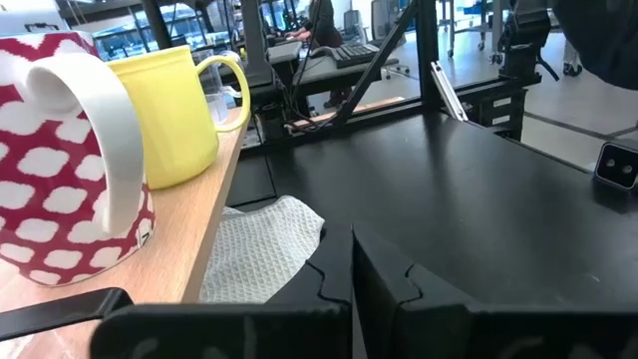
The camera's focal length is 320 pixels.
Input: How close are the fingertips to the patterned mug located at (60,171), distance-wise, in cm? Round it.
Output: 12
